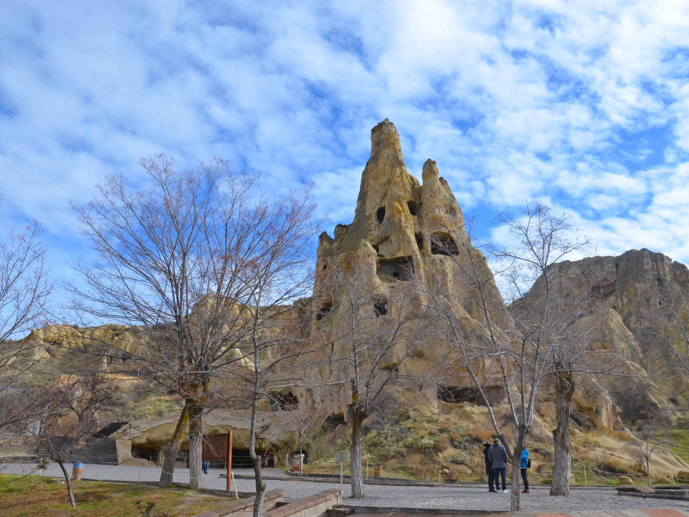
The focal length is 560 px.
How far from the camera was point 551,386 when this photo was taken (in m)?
27.5

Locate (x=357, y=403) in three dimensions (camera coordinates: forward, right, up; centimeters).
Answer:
(1524, 34, -395)

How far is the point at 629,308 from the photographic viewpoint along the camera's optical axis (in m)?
65.1

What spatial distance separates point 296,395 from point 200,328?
1929cm

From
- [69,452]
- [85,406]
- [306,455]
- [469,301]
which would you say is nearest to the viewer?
[69,452]

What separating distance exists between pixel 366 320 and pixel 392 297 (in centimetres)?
793

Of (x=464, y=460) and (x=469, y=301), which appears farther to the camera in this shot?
(x=469, y=301)

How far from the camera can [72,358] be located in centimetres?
2473

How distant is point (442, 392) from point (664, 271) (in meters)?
47.4

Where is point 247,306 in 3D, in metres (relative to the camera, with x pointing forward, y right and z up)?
(13.61, -2.38, -1.18)

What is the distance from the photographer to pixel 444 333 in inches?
884

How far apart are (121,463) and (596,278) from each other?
2508 cm

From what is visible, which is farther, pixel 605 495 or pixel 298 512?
pixel 605 495

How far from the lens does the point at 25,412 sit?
33.9ft

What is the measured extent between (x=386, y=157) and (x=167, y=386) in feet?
100

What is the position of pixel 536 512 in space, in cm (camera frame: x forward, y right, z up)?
(892, 304, -401)

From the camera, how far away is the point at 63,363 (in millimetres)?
36164

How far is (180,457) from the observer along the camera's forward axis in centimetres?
3272

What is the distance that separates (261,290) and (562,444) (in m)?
9.69

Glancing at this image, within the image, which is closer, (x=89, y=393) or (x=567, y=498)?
(x=567, y=498)

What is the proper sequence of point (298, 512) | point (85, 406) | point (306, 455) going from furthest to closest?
point (306, 455)
point (85, 406)
point (298, 512)

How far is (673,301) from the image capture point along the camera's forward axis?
4296cm

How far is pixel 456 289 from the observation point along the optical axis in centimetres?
3634
